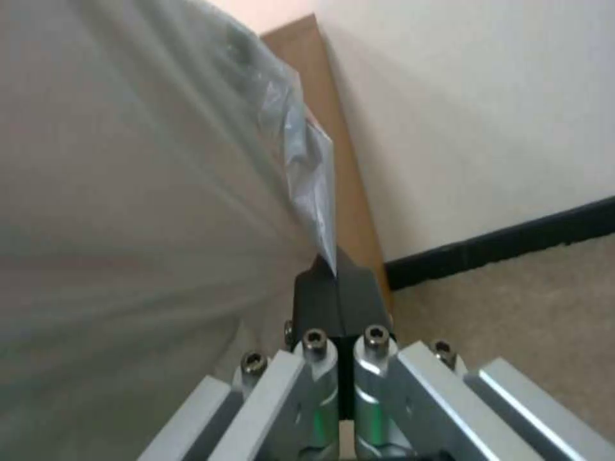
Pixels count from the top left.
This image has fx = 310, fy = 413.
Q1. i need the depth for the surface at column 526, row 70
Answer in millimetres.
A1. About 478 mm from the camera.

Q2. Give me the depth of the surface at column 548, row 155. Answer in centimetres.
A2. About 51.9 cm.

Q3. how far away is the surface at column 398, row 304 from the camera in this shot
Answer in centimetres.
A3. I'd say 63.8 cm.

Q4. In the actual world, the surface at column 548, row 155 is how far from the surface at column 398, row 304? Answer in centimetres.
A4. Close to 32.5 cm.

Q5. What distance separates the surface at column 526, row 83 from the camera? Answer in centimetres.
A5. Roughly 48.4 cm.

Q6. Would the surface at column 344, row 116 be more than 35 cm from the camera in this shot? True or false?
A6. True

